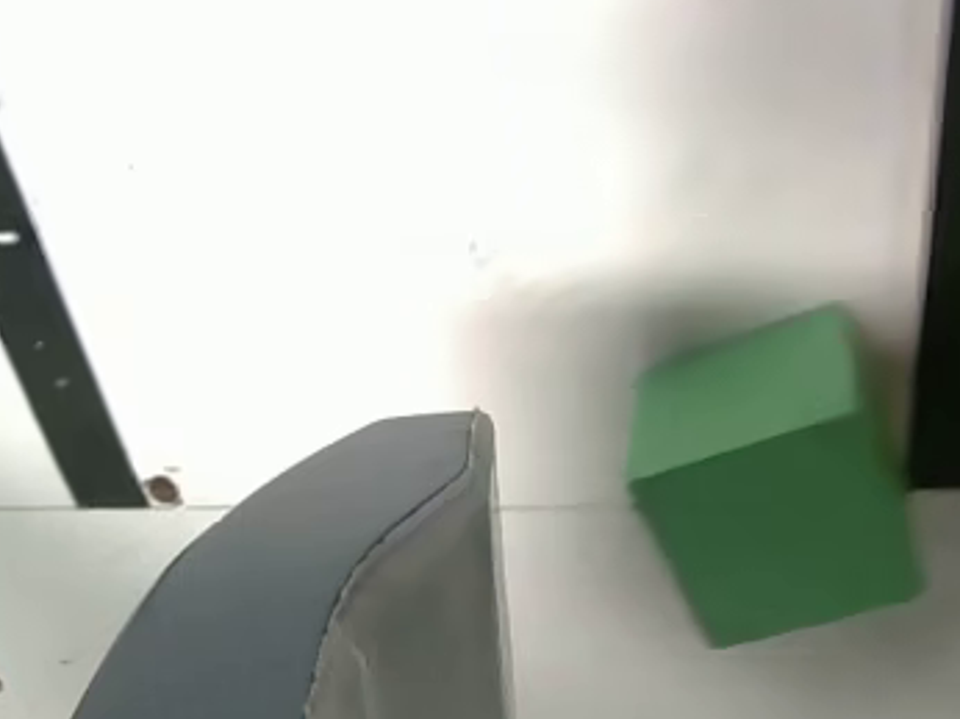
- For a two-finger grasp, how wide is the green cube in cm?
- ~4.0 centimeters
